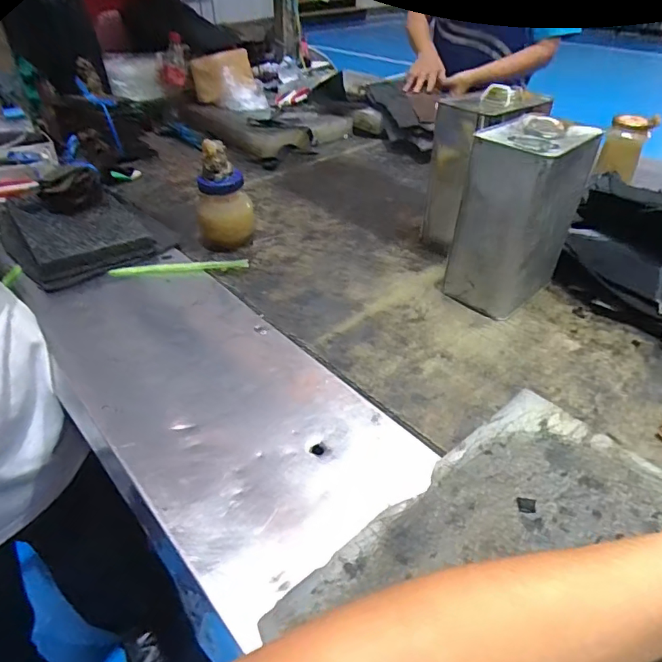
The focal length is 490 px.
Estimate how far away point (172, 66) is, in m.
1.248
